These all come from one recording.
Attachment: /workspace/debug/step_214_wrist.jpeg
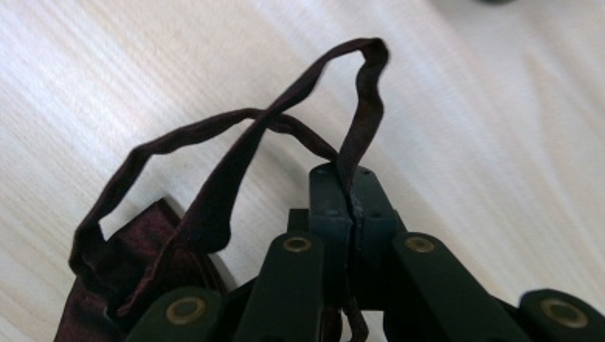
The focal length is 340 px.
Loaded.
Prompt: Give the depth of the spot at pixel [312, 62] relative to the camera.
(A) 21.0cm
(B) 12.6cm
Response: B

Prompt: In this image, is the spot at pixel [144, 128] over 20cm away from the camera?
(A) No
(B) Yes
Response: A

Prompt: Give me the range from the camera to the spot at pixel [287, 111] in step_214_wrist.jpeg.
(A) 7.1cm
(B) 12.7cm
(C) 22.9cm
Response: B

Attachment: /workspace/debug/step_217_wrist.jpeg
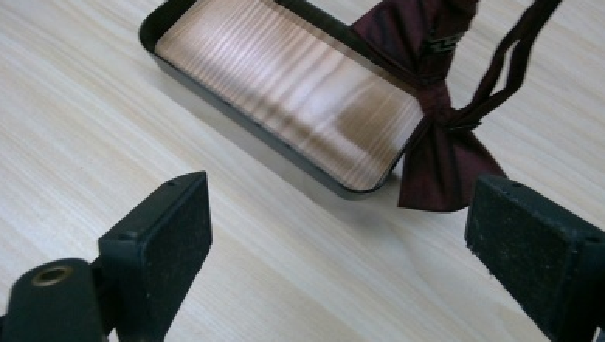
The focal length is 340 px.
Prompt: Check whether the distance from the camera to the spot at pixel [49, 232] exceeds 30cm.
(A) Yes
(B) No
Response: B

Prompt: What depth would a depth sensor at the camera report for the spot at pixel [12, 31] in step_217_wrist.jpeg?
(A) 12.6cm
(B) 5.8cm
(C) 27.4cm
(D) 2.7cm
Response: C

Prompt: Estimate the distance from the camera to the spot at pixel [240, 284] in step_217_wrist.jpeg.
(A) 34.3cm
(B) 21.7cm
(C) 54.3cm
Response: B

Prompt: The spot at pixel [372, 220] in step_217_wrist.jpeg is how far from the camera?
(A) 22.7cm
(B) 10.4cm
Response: A

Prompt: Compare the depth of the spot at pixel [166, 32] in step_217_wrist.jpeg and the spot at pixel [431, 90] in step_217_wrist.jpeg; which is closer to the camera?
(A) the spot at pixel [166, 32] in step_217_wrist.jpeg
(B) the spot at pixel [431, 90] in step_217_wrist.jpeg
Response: B

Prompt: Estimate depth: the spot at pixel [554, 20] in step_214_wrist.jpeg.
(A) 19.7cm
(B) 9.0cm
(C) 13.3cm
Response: C

